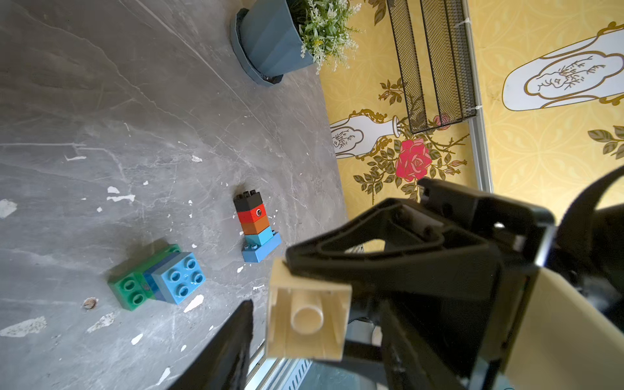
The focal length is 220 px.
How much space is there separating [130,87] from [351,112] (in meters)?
0.624

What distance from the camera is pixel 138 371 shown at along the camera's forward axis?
8.85 inches

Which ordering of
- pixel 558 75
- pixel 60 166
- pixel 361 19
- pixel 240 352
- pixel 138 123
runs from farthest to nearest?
pixel 361 19
pixel 558 75
pixel 138 123
pixel 60 166
pixel 240 352

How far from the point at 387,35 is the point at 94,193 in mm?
764

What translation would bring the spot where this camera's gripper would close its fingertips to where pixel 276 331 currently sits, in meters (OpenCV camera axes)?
(-0.014, 0.000, -0.012)

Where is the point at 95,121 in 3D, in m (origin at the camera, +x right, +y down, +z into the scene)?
(-0.223, -0.065, 0.222)

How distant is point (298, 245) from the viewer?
0.099m

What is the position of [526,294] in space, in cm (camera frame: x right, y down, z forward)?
(8.3, 3.9, 8.5)

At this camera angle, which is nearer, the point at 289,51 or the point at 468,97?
the point at 289,51

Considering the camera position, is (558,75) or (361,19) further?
(361,19)

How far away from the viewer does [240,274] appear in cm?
34.8

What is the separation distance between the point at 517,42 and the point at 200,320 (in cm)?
86.2

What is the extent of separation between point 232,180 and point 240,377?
1.012 ft

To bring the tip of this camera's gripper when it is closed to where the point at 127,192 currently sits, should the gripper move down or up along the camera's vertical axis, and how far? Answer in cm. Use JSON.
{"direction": "up", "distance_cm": 4.7}

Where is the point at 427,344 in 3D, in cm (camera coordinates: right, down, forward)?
(3.6, 4.6, 6.9)

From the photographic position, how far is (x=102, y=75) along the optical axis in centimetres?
23.2

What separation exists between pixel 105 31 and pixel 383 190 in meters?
0.725

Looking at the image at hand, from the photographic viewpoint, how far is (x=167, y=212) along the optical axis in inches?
10.59

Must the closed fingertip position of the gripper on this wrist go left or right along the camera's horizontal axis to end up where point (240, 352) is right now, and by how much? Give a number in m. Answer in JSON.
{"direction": "left", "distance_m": 0.027}

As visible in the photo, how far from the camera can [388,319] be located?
0.083 meters

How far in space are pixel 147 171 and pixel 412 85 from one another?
67.8cm

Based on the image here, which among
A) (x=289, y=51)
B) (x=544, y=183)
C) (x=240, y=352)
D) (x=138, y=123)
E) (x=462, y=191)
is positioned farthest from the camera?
(x=544, y=183)

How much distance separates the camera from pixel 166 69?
291mm

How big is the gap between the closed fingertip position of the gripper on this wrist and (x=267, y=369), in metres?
0.365

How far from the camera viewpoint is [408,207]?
128 millimetres

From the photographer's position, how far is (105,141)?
0.227 metres

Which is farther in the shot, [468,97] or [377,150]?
[377,150]
